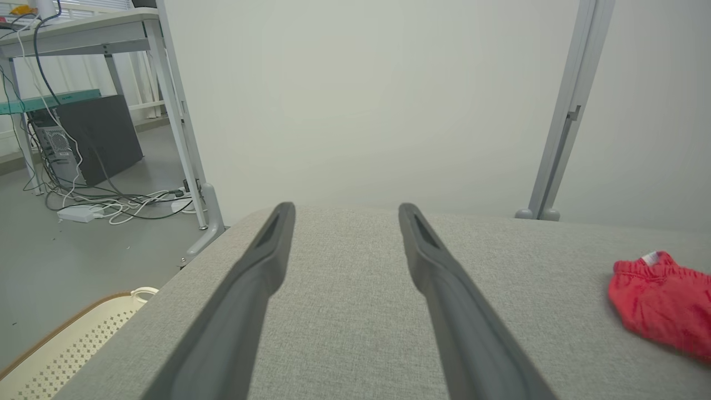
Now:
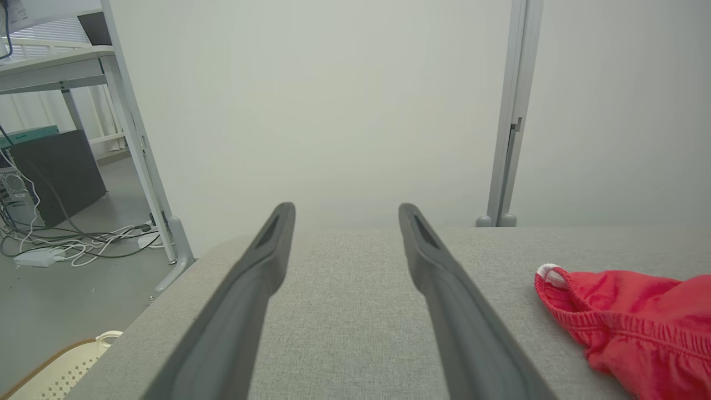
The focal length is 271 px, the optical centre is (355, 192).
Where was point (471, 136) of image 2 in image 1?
[521, 122]
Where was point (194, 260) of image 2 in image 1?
[225, 228]
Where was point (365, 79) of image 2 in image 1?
[412, 53]
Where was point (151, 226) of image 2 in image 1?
[184, 192]
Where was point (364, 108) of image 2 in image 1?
[408, 84]
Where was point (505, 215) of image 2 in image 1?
[548, 210]
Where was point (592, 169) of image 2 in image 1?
[652, 168]
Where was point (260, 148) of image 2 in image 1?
[297, 120]
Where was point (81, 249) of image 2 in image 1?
[118, 208]
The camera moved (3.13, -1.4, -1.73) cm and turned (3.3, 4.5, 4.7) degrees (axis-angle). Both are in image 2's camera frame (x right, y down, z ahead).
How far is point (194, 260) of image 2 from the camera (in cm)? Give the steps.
Same point in image 1: (225, 228)
Lens distortion: small
Without the rotation = (225, 228) rotated by (-3.3, -4.5, -4.7) degrees = (200, 258)
Parallax in x = 200 - 194 = 6 px, too small to triangulate
Depth by eye ≈ 92.4 cm
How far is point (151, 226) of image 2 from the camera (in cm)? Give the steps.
Same point in image 1: (184, 192)
Lens distortion: small
Without the rotation = (184, 192) rotated by (-3.3, -4.5, -4.7) degrees = (153, 224)
Parallax in x = 153 - 151 = 2 px, too small to triangulate
Depth by eye ≈ 123.2 cm
